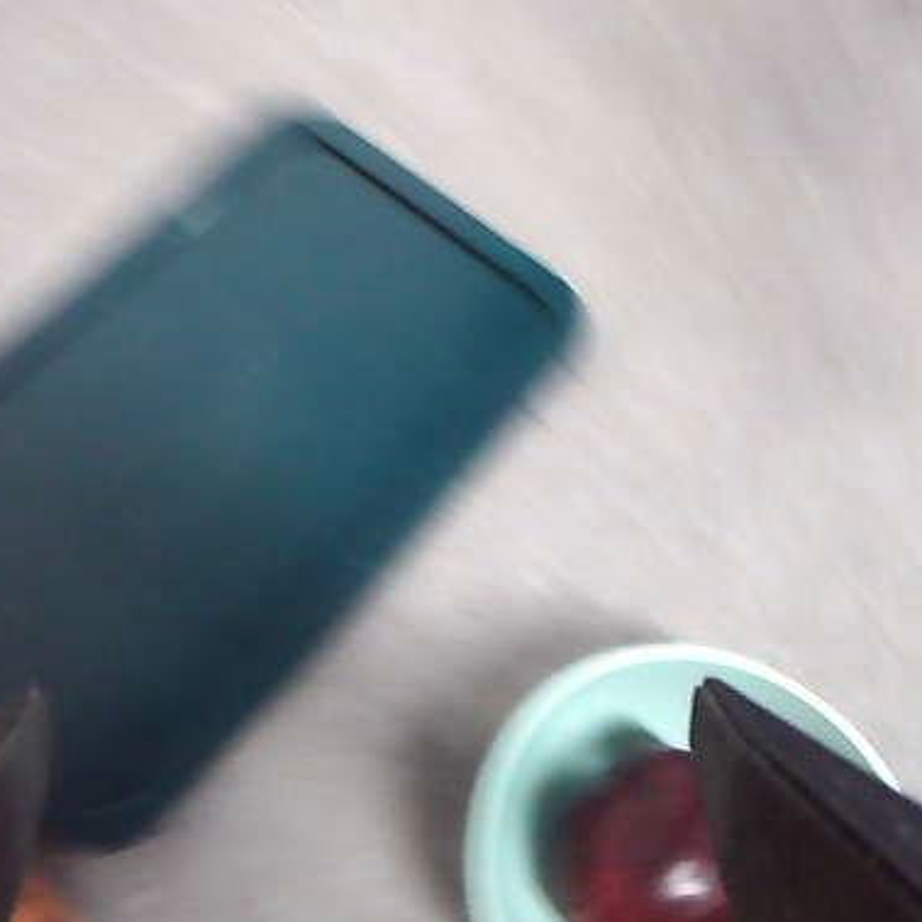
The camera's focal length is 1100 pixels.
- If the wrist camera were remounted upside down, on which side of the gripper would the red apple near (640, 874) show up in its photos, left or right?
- Left
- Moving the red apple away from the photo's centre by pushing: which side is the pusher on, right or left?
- Left
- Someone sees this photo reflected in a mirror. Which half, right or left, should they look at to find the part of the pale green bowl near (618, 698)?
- Left
